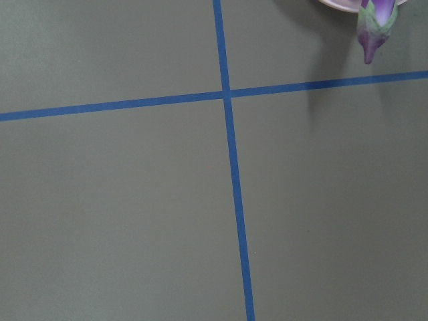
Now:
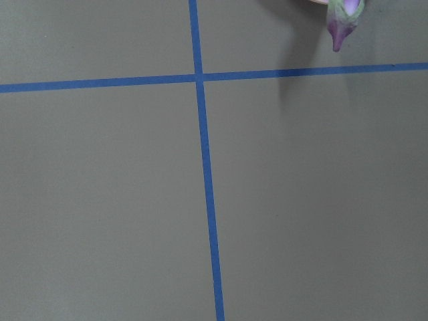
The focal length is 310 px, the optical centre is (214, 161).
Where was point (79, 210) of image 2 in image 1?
[115, 227]
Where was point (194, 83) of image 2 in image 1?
[221, 100]
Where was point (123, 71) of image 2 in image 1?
[152, 91]
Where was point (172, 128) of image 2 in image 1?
[201, 145]
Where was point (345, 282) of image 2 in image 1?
[381, 299]
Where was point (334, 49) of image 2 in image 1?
[366, 62]
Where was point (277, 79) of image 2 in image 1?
[306, 92]
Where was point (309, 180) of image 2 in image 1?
[342, 194]
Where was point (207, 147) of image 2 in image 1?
[236, 163]
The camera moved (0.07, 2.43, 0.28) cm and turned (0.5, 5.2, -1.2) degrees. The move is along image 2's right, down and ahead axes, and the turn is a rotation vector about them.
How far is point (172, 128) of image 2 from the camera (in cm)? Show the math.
Same point in image 1: (201, 145)
Lens distortion: small
Without the rotation = (201, 145) rotated by (-0.5, -5.2, 1.2) degrees = (173, 147)
Disparity in y = 147 - 128 = 19 px
Pixels from centre = 147 - 161 = -14 px
Depth = (focal length * move down - pixels from centre * move ahead) / disparity = (310 * 2.43 - (-14) * 0.28) / 19 = (753.3 - (-3.92)) / 19 = 757.22 / 19 = 39.9 cm
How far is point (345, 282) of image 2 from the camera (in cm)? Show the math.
Same point in image 1: (381, 299)
Lens distortion: small
Without the rotation = (381, 299) rotated by (-0.5, -5.2, 1.2) degrees = (344, 299)
Disparity in y = 299 - 282 = 17 px
Pixels from centre = 299 - 161 = 138 px
Depth = (focal length * move down - pixels from centre * move ahead) / disparity = (310 * 2.43 - 138 * 0.28) / 17 = (753.3 - 38.64) / 17 = 714.66 / 17 = 42.0 cm
